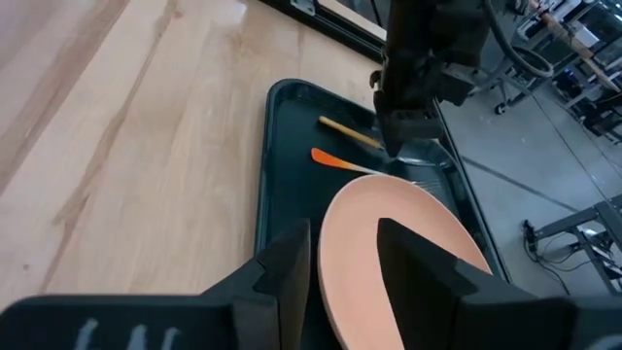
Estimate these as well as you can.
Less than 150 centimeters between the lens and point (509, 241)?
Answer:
nope
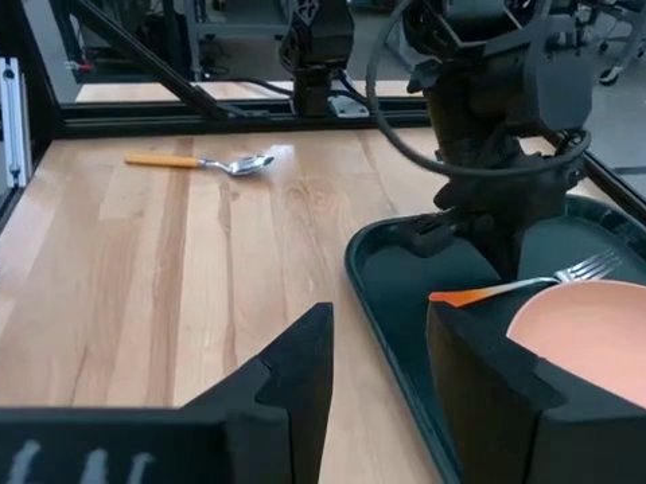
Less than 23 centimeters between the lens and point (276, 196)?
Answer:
nope
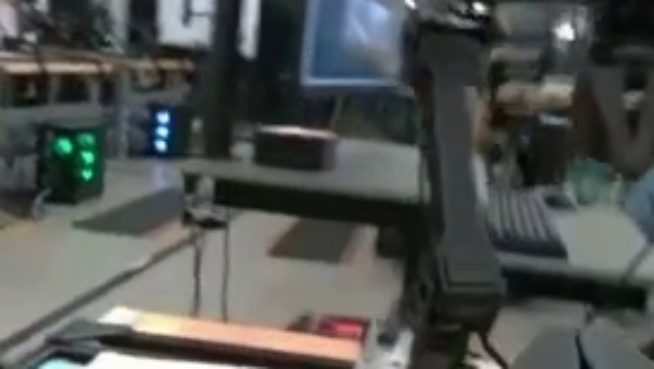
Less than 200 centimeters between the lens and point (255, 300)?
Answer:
nope
